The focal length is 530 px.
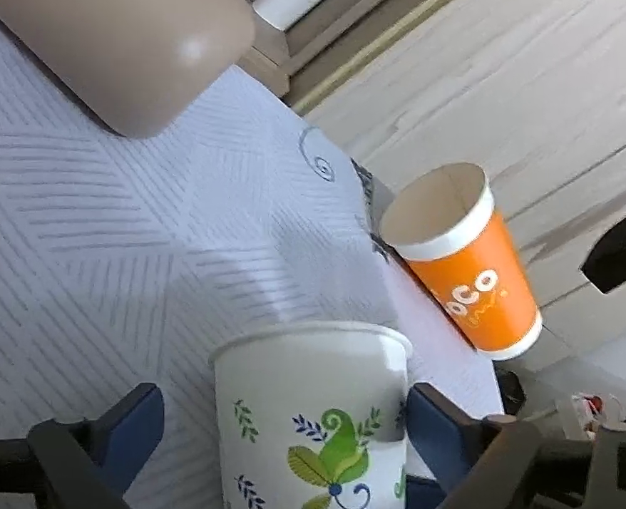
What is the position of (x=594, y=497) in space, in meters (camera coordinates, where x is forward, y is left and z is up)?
(0.067, -0.044, -0.036)

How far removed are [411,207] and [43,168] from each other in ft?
0.836

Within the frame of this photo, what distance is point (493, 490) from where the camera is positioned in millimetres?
73

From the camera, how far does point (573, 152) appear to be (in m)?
0.707

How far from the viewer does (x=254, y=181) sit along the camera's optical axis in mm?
275

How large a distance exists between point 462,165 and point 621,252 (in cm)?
54.3

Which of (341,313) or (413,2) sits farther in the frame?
(413,2)

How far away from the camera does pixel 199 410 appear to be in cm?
17.6

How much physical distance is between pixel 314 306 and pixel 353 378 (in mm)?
125

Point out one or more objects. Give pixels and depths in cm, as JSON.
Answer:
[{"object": "orange paper cup", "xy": [470, 256], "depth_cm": 32.8}]

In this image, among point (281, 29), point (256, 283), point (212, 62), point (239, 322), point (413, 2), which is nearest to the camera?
point (212, 62)

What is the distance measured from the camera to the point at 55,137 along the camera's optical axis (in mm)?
182

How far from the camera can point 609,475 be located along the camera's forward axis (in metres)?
0.072

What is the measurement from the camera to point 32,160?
0.555 ft

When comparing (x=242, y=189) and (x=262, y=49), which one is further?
(x=262, y=49)

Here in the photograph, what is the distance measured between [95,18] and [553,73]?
594mm

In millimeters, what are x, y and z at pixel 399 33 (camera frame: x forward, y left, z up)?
(558, -100, 249)

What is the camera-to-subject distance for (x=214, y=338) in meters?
0.199
